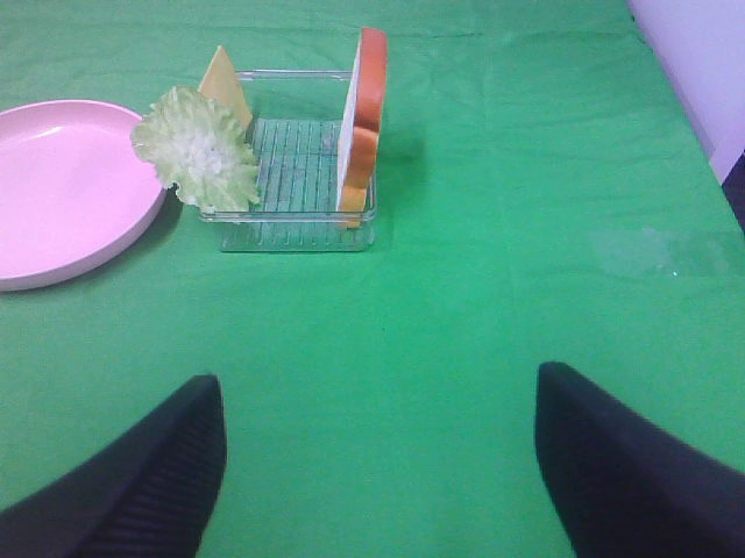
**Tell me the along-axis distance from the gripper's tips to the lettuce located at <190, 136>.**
350 millimetres.

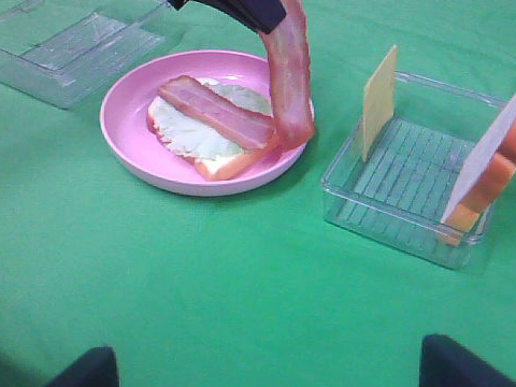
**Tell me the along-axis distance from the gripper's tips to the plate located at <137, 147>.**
413 millimetres.

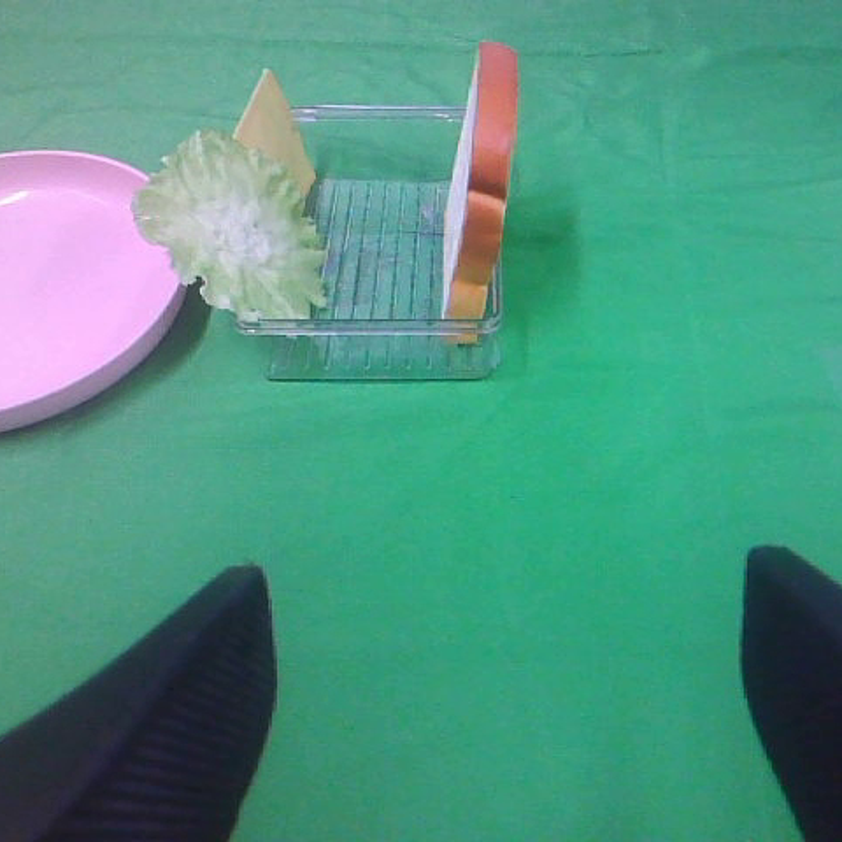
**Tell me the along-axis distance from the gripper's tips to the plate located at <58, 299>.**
369 millimetres.

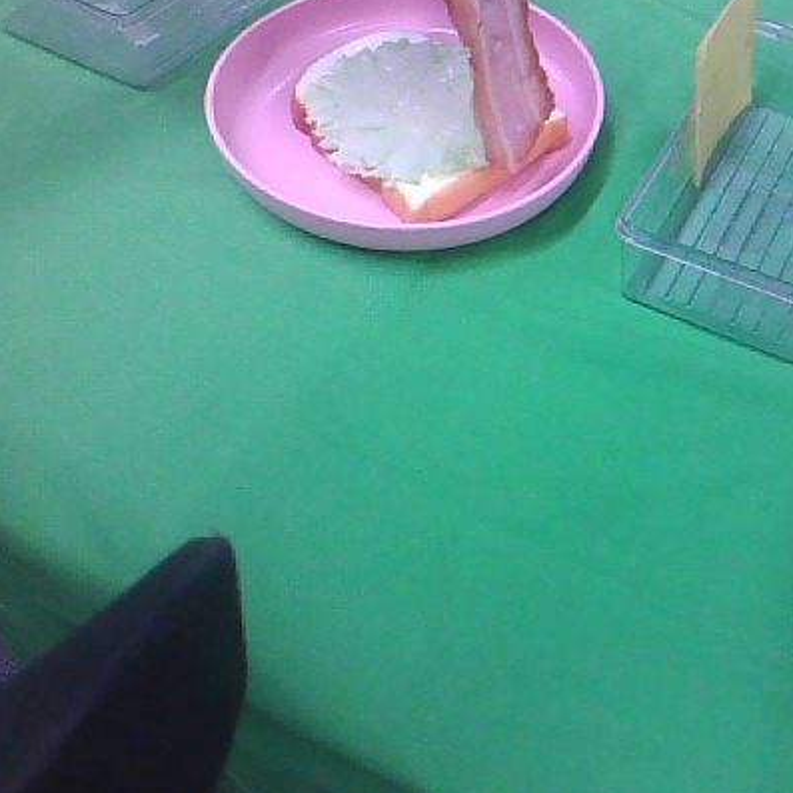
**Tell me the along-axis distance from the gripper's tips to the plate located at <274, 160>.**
412 millimetres.

